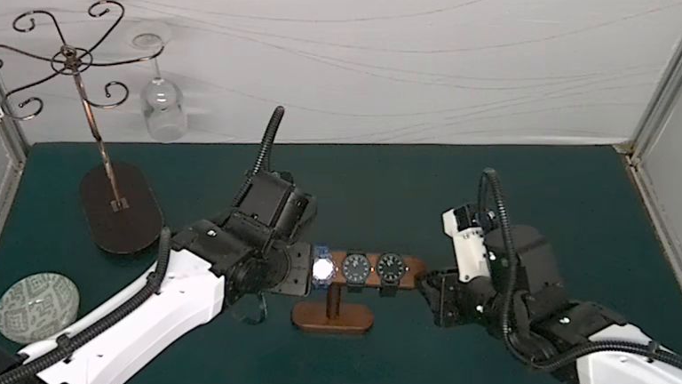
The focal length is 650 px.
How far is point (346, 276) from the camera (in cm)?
87.9
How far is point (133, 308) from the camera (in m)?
0.521
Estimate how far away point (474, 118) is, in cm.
120.6
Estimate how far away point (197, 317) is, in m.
0.578
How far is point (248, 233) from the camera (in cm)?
66.9
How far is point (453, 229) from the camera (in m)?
0.804
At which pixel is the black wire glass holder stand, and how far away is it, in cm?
(115, 195), 111.3 cm
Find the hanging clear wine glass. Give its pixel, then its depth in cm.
(162, 100), 99.2 cm
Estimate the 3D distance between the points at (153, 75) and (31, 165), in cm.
41.5
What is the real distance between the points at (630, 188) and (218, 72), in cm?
78.6
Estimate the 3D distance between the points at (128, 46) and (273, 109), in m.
0.329
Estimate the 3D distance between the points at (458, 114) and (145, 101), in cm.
57.0
